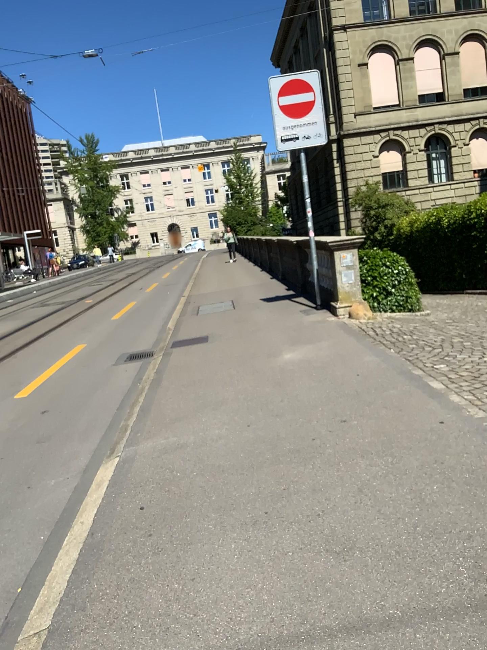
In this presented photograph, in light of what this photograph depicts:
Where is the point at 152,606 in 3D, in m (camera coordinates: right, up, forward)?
(-0.37, -1.13, 2.17)

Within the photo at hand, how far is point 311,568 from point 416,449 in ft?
3.88

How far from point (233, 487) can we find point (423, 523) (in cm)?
107

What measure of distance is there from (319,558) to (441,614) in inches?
21.6

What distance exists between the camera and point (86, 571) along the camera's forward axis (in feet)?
8.19

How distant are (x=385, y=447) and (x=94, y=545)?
1.71m

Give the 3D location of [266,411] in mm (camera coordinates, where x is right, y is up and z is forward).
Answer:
(167, -673, 4152)

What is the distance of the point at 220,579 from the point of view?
2266mm

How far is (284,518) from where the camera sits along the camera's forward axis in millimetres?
2654

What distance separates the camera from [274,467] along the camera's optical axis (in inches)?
127

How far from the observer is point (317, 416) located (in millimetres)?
3895

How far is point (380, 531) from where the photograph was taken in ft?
7.95

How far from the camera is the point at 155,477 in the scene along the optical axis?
3320 millimetres

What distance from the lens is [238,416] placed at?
412cm

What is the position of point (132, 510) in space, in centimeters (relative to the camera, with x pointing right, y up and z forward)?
(-62, -102, 297)

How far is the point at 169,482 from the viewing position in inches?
127
